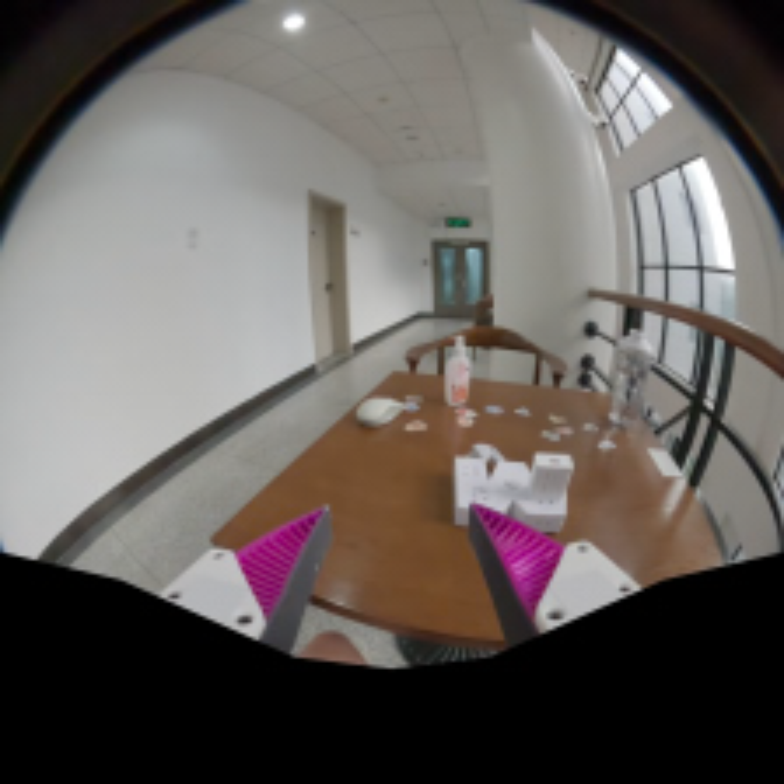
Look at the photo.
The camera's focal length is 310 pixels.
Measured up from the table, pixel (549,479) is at 6.4 centimeters.
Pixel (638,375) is 12.6 centimeters above the table.
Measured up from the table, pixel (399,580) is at 0.0 centimeters.
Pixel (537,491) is 4.5 centimeters above the table.
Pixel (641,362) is 15.2 centimeters above the table.
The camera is 27.4 centimeters above the table.
